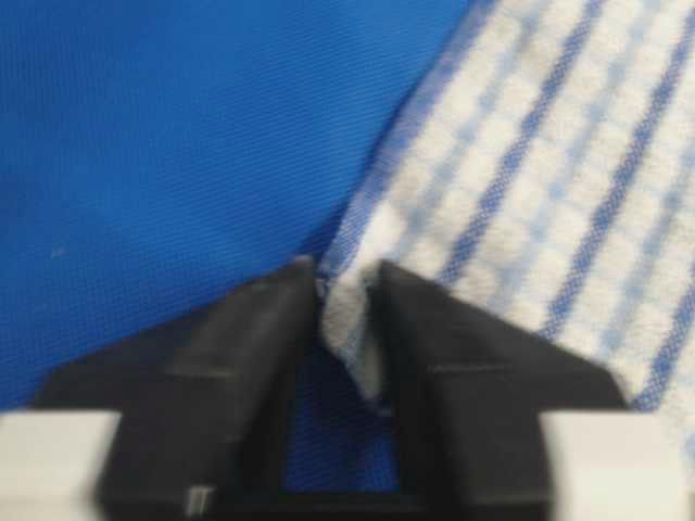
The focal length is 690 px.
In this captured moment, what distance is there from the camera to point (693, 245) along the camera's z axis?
0.172 m
